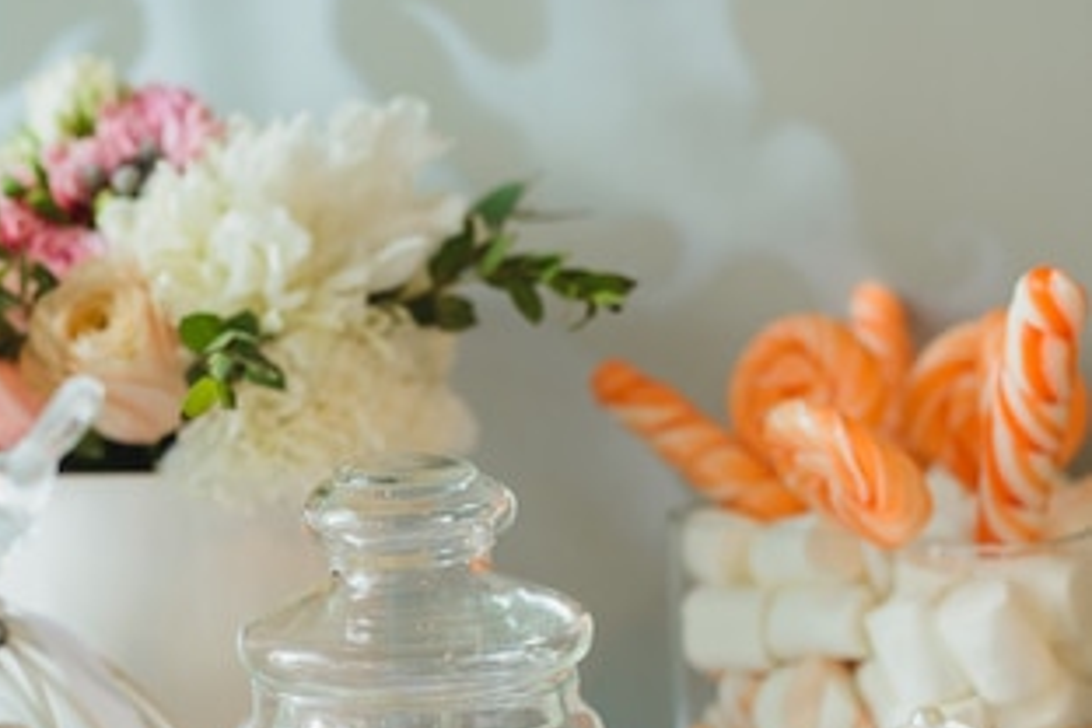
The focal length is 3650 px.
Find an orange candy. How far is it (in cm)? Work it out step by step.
Position in the image: (691, 442)
Endpoints: (596, 369), (796, 512)
Size in pixels = √((796 − 596)² + (512 − 369)²) = 246 px
Physical size ≈ 7.3 cm
Distance from the camera = focal length × physical size ÷ size in pixels = 3650 × 7.3 ÷ 246 = 108.3 cm
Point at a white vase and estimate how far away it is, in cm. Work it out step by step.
Position in the image: (162, 589)
Endpoints: (43, 516), (236, 635)
Size in pixels = √((236 − 43)² + (635 − 516)²) = 227 px
Physical size ≈ 6.4 cm
Distance from the camera = focal length × physical size ÷ size in pixels = 3650 × 6.4 ÷ 227 = 102.9 cm
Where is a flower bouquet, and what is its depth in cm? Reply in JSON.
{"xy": [180, 288], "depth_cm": 101.6}
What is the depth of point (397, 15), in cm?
115.1
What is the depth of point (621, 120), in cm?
113.8
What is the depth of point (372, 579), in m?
0.93
